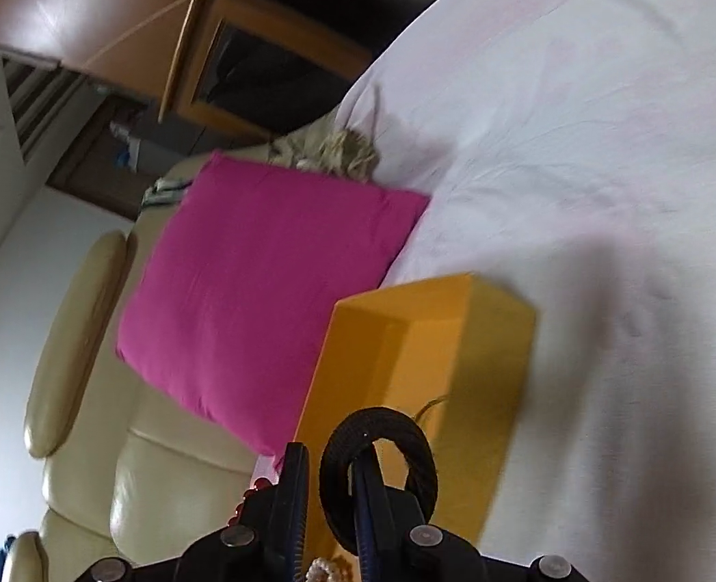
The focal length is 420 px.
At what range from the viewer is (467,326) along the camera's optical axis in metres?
0.227

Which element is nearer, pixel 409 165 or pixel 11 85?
pixel 409 165

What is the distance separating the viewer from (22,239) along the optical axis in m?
3.309

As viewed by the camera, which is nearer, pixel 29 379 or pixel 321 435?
pixel 321 435

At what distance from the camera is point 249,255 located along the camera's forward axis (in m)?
0.513

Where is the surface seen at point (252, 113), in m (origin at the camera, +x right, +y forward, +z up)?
(-0.257, 0.977, 0.455)

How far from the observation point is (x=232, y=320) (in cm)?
49.1

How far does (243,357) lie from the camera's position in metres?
0.479

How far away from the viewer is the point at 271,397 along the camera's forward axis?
1.562 ft

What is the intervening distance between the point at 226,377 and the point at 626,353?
0.425m

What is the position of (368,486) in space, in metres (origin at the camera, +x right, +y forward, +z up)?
(0.003, 0.095, -0.047)

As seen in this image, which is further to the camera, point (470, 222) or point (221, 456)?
point (221, 456)

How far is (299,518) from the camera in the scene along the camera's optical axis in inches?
3.30

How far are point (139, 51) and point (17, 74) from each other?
3.165 meters

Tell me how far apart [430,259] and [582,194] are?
186mm

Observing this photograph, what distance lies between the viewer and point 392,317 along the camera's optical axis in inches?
15.90

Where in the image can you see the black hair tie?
(382,472)

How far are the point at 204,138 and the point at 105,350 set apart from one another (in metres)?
3.925
